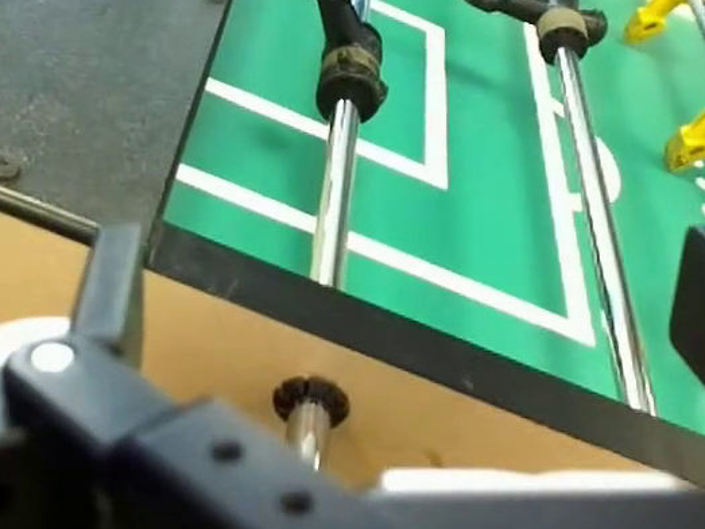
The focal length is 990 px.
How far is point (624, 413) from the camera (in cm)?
38.2
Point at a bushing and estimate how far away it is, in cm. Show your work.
Position in the image: (312, 392)
Edge pixels: (272, 393), (349, 404)
Size in pixels = sqrt((349 - 272)^2 + (404 - 393)^2) = 78 px
True size: about 2.8 cm
Depth = focal length * true size / size in pixels = 990 * 2.8 / 78 = 35.5 cm
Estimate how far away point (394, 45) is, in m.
0.791
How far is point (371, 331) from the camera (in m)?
0.363
